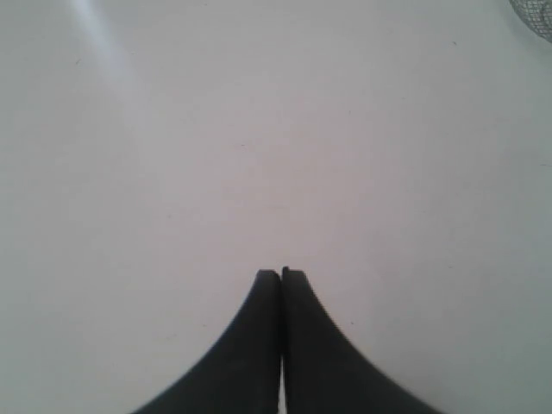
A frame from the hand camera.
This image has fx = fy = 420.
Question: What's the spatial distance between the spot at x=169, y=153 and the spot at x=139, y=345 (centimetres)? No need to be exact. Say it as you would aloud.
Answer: fifteen centimetres

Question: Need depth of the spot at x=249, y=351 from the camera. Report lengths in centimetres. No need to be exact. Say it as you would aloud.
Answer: eight centimetres

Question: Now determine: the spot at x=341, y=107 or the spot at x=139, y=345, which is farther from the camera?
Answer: the spot at x=341, y=107

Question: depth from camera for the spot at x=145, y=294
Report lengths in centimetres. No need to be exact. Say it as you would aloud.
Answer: twenty-five centimetres

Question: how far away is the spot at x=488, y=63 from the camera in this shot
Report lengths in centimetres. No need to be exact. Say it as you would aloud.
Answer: thirty-five centimetres

